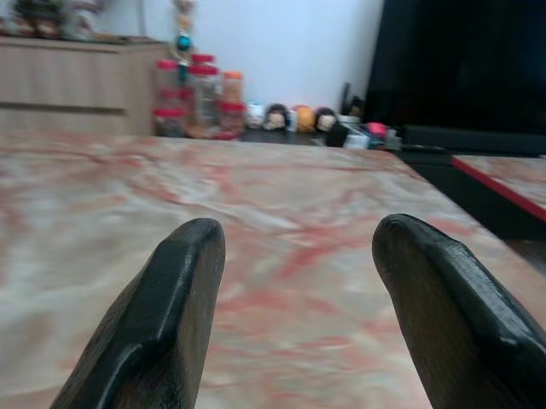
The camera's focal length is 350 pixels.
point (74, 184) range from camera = 49.8 centimetres
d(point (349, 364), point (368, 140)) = 113.9 centimetres
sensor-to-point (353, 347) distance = 26.6 centimetres
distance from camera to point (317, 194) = 53.0 centimetres
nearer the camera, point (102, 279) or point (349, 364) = point (349, 364)
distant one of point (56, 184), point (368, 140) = point (368, 140)
